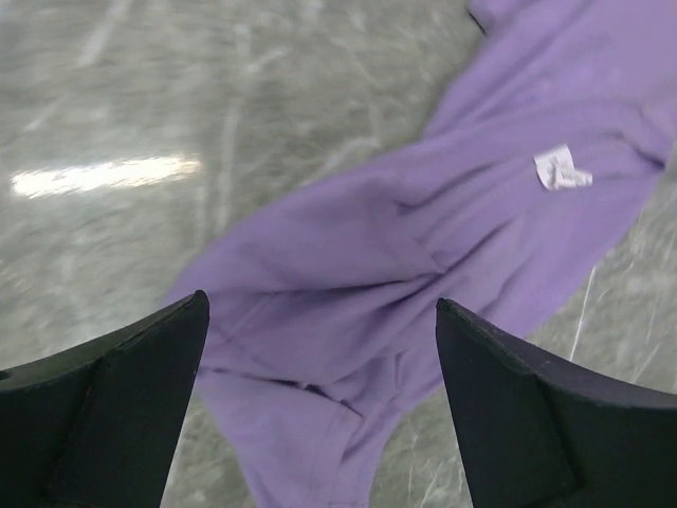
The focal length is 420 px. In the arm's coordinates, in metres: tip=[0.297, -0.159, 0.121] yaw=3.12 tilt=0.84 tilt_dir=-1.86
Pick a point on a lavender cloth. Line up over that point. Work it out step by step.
Lavender cloth: at (325, 285)
Where the gripper would land: (283, 276)
Gap right in the image ≈ 0.023 m
Gap up in the image ≈ -0.006 m
Image right, in the arm's axes = (cos(yaw), sin(yaw)) = (cos(3.12), sin(3.12)) = (-1.000, 0.022)
Image up, in the arm's axes = (-sin(yaw), cos(yaw)) = (-0.022, -1.000)
Move = gap right * image right + gap up * image up = 0.023 * (-1.000, 0.022) + (-0.006) * (-0.022, -1.000) = (-0.023, 0.007) m
Target = tip + move = (0.297, -0.159) + (-0.023, 0.007) = (0.274, -0.152) m
Distance to move = sqrt((-0.023)^2 + 0.007^2) = 0.024 m
Lined up already (within 0.02 m)? 0.024 >= 0.02, so no
